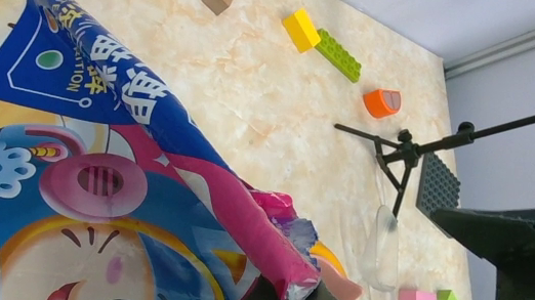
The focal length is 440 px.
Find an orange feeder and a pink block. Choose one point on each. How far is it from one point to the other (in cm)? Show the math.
Orange feeder: pixel (379, 99), depth ~ 70.3 cm
Pink block: pixel (413, 298), depth ~ 69.2 cm
Offset across the image ~ 31.8 cm
Depth offset = 70.3 - 69.2 = 1.1 cm
Straight-line distance = sqrt(offset across the image**2 + depth offset**2) = sqrt(31.8**2 + 1.1**2) = 31.8 cm
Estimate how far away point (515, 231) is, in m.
0.32
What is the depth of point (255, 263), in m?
0.11
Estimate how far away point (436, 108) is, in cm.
90.1
